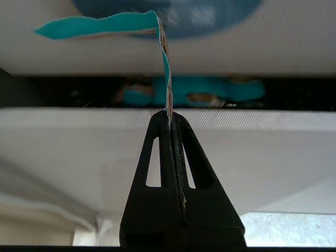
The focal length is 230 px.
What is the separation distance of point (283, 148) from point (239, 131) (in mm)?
53

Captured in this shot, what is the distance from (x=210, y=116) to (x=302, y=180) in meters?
0.178

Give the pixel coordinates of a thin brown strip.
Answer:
(165, 63)

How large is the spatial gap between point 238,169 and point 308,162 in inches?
2.66

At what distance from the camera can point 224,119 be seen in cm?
18.8

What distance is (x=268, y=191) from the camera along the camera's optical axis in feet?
1.107

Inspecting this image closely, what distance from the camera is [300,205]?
65.8 cm

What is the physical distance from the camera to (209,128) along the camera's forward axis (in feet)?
0.610

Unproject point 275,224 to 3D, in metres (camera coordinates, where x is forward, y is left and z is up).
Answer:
(0.662, -0.299, -0.275)

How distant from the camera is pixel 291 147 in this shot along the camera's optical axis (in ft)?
0.694

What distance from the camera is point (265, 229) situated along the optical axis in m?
0.654

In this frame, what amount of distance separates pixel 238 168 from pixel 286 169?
2.05 inches

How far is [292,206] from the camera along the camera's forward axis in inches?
25.80

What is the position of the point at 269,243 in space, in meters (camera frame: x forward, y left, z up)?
(0.648, -0.279, -0.323)

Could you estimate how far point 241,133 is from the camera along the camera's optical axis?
192 mm
